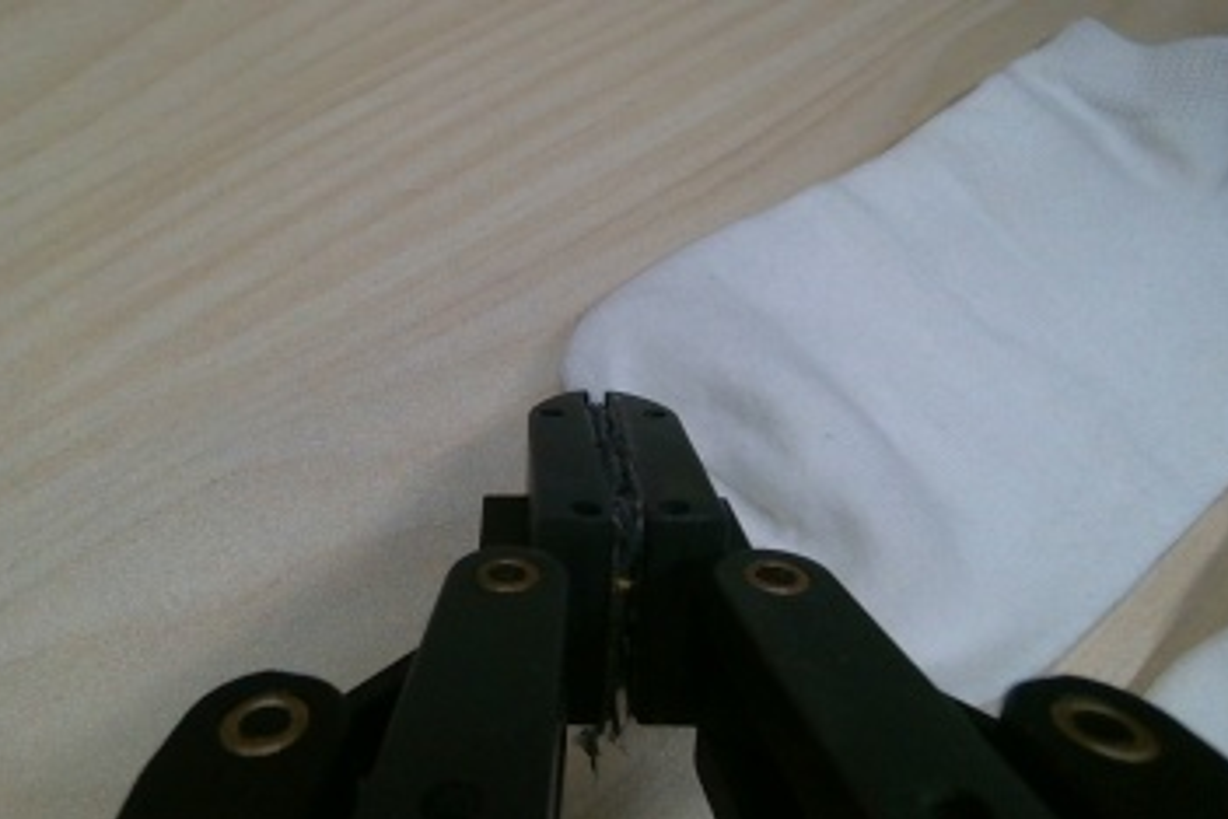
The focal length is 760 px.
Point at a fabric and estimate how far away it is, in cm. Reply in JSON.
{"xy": [956, 351], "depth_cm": 13.2}
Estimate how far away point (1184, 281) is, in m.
0.144
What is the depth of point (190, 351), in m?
0.119
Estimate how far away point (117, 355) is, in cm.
11.7
